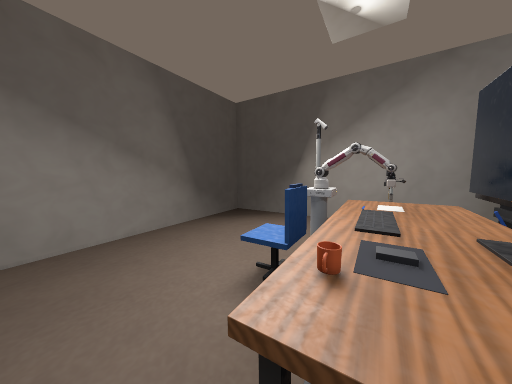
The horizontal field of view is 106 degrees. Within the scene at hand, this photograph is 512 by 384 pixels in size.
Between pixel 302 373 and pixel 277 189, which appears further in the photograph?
pixel 277 189

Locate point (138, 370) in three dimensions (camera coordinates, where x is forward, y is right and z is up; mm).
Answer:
(1044, -636, -966)

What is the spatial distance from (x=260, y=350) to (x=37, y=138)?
11.340 feet

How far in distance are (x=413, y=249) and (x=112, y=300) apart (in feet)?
7.027

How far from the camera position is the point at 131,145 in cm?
324.9

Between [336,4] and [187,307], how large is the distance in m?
3.514

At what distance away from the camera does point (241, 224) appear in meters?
3.970

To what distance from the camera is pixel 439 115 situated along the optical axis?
3.306 m

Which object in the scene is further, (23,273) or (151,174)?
(151,174)

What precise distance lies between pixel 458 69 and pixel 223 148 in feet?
15.456

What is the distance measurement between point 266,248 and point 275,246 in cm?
109.1

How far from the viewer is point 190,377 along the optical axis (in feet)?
3.299

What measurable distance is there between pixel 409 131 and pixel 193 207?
4.573 meters

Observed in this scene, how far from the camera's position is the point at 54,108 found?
246.4 centimetres

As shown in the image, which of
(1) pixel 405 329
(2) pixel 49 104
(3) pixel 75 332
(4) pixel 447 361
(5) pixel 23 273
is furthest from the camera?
(2) pixel 49 104

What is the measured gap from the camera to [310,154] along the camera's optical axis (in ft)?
14.860

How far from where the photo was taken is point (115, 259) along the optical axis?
2406 mm

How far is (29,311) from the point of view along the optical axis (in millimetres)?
1506

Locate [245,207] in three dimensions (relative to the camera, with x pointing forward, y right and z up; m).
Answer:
(5.675, -0.309, -0.456)

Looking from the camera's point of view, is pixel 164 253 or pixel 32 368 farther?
pixel 164 253

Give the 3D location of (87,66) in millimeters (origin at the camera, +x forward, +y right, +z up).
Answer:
(2721, -2377, 1770)

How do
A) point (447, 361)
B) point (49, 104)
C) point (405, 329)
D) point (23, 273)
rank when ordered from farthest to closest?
point (49, 104)
point (23, 273)
point (405, 329)
point (447, 361)

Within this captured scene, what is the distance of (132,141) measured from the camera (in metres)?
3.260
